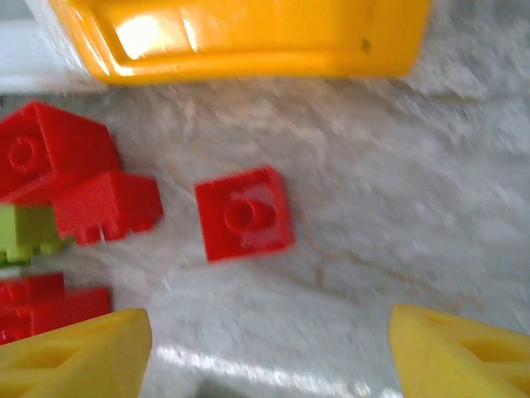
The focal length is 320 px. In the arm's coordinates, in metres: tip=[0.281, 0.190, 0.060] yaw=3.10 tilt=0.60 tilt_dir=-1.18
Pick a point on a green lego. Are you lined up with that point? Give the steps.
Green lego: at (28, 230)
Spot straight below the gripper: (298, 292)
Offset right in the picture ≈ -0.115 m
Offset up in the picture ≈ 0.029 m
Picture right, in the arm's axes = (cos(yaw), sin(yaw)) = (cos(3.10), sin(3.10)) = (-0.999, 0.042)
Picture up, in the arm's axes = (-sin(yaw), cos(yaw)) = (-0.042, -0.999)
Move = offset right × picture right + offset up × picture up = -0.115 × (-0.999, 0.042) + 0.029 × (-0.042, -0.999) = (0.114, -0.034) m
Goal = tip + move = (0.281, 0.190) + (0.114, -0.034) = (0.395, 0.156) m
Length of the move = √(0.114² + (-0.034)²) = 0.119 m
Lined up (within 0.02 m)? 0.119 ≥ 0.02, so no
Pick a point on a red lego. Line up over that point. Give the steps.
Red lego: at (243, 207)
Spot straight below the gripper: (298, 292)
Offset right in the picture ≈ -0.015 m
Offset up in the picture ≈ 0.035 m
Picture right, in the arm's axes = (cos(yaw), sin(yaw)) = (cos(3.10), sin(3.10)) = (-0.999, 0.042)
Picture up, in the arm's axes = (-sin(yaw), cos(yaw)) = (-0.042, -0.999)
Move = offset right × picture right + offset up × picture up = -0.015 × (-0.999, 0.042) + 0.035 × (-0.042, -0.999) = (0.014, -0.036) m
Goal = tip + move = (0.281, 0.190) + (0.014, -0.036) = (0.295, 0.154) m
Length of the move = √(0.014² + (-0.036)²) = 0.039 m
Lined up before moving (within 0.02 m)? 0.039 ≥ 0.02, so no
